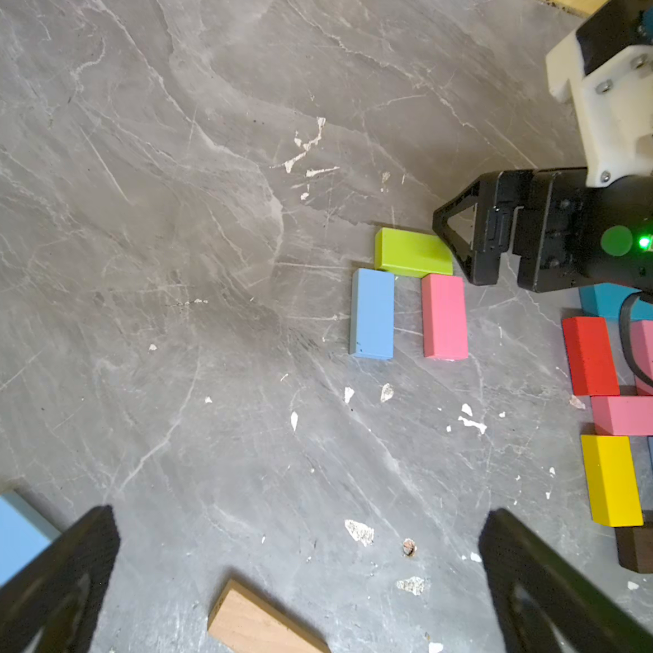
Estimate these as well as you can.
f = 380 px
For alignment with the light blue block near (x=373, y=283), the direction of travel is right.
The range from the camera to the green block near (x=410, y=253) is 29.0 centimetres.
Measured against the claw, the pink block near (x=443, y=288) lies right.
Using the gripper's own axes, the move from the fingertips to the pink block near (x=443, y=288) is 11.7 centimetres to the right, 2.4 centimetres down and 20.5 centimetres forward.
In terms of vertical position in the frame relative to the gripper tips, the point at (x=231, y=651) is further down.
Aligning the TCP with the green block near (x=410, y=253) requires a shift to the right.
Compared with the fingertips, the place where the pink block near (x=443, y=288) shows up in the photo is higher.
